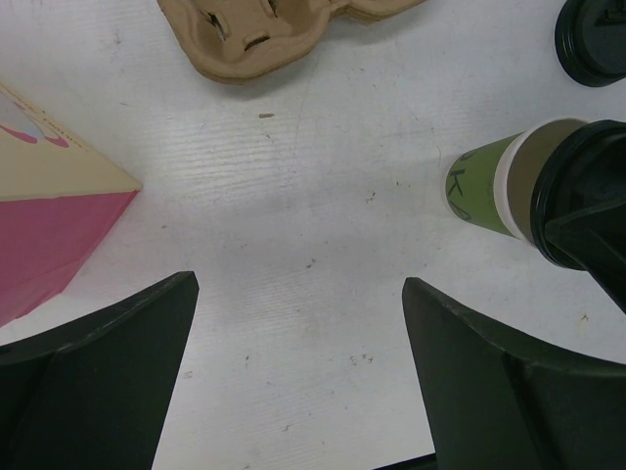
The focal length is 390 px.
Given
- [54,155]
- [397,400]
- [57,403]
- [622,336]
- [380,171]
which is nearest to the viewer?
[57,403]

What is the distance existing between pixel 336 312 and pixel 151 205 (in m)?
0.18

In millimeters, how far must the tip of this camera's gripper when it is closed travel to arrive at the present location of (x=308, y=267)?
190

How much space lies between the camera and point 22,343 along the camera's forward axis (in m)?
0.08

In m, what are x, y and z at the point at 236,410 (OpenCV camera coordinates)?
(-0.068, 0.155, 0.346)

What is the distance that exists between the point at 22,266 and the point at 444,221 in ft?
1.03

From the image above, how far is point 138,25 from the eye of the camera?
29.4 centimetres

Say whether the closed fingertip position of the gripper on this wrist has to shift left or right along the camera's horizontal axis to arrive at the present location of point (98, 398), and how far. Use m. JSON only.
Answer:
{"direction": "left", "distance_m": 0.042}

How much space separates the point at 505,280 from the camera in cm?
37.2

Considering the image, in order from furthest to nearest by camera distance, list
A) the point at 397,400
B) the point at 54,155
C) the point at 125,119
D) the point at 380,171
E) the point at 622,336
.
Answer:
the point at 622,336 > the point at 397,400 > the point at 380,171 > the point at 125,119 > the point at 54,155

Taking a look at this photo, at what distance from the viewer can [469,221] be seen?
0.32m

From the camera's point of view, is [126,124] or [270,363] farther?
[270,363]

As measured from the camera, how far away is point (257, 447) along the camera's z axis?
0.35m

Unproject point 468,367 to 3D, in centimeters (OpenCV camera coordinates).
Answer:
(3.6, 2.9, 8.8)

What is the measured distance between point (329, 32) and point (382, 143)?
3.99 inches

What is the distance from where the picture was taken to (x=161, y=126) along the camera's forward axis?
0.30 metres

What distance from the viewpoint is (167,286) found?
0.12 m

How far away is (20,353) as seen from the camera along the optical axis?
72 mm

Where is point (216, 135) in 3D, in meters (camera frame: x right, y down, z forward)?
(-0.077, -0.084, 0.313)

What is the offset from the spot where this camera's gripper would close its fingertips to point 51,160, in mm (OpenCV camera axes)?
(-133, -59, 52)

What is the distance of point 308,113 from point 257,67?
73 mm

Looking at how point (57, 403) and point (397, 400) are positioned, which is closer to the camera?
point (57, 403)

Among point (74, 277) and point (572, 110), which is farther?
point (572, 110)

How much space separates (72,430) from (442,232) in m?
0.33

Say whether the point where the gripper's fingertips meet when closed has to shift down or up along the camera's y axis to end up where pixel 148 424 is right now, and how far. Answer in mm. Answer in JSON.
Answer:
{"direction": "down", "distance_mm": 36}

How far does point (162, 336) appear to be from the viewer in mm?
119

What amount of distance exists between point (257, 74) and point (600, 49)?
30.4 cm
